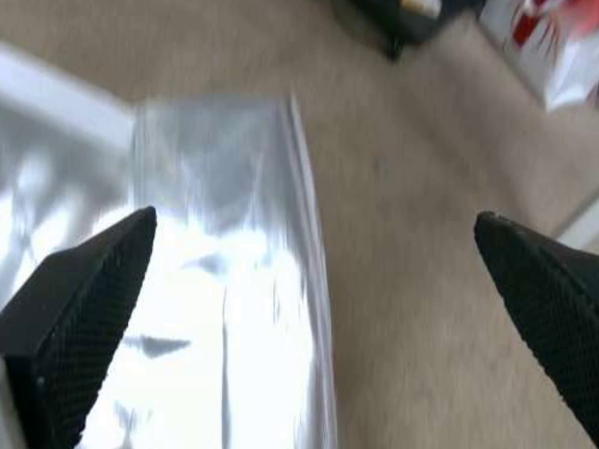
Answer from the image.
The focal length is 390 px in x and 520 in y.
distance from camera to the spot at pixel [484, 402] - 525 millimetres
Euclidean the spot at pixel [491, 125]–the spot at pixel [357, 28] - 337 millimetres
proximity winner the spot at pixel [460, 359] vs the spot at pixel [578, 154] - the spot at pixel [460, 359]
the spot at pixel [357, 28] depth estimate - 888 millimetres
range to the spot at pixel [491, 125] - 864 millimetres
